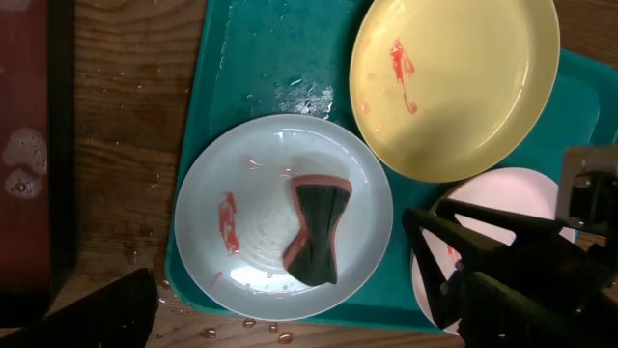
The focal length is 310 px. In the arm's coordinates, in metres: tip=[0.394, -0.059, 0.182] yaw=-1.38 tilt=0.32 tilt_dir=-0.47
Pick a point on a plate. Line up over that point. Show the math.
Plate: at (282, 146)
Spot straight below the gripper: (267, 171)
Error right in the picture ≈ 0.013 m
Error up in the picture ≈ 0.021 m
Picture right, in the arm's axes = (cos(yaw), sin(yaw)) = (cos(-1.38), sin(-1.38)) = (0.190, -0.982)
Picture up, in the arm's axes = (-sin(yaw), cos(yaw)) = (0.982, 0.190)
Move = error right × picture right + error up × picture up = 0.013 × (0.190, -0.982) + 0.021 × (0.982, 0.190) = (0.023, -0.009) m
Target = tip + move = (0.394, -0.059) + (0.023, -0.009) = (0.417, -0.068) m
Distance to move = √(0.023² + (-0.009)²) = 0.025 m
Lined up before the move (within 0.02 m)? 0.025 ≥ 0.02, so no
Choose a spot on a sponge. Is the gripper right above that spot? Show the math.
Sponge: at (321, 191)
Spot straight below the gripper: (267, 171)
Error right in the picture ≈ 0.041 m
Error up in the picture ≈ -0.013 m
Picture right, in the arm's axes = (cos(yaw), sin(yaw)) = (cos(-1.38), sin(-1.38)) = (0.190, -0.982)
Picture up, in the arm's axes = (-sin(yaw), cos(yaw)) = (0.982, 0.190)
Move = error right × picture right + error up × picture up = 0.041 × (0.190, -0.982) + (-0.013) × (0.982, 0.190) = (-0.005, -0.043) m
Target = tip + move = (0.394, -0.059) + (-0.005, -0.043) = (0.389, -0.102) m
Distance to move = √((-0.005)² + (-0.043)²) = 0.043 m
Lined up (within 0.02 m)? 0.043 ≥ 0.02, so no
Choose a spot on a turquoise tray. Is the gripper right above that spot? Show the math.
Turquoise tray: at (275, 52)
Spot straight below the gripper: (267, 171)
Error right in the picture ≈ 0.009 m
Error up in the picture ≈ 0.097 m
Picture right, in the arm's axes = (cos(yaw), sin(yaw)) = (cos(-1.38), sin(-1.38)) = (0.190, -0.982)
Picture up, in the arm's axes = (-sin(yaw), cos(yaw)) = (0.982, 0.190)
Move = error right × picture right + error up × picture up = 0.009 × (0.190, -0.982) + 0.097 × (0.982, 0.190) = (0.097, 0.010) m
Target = tip + move = (0.394, -0.059) + (0.097, 0.010) = (0.491, -0.049) m
Distance to move = √(0.097² + 0.010²) = 0.098 m
Lined up (within 0.02 m)? 0.098 ≥ 0.02, so no
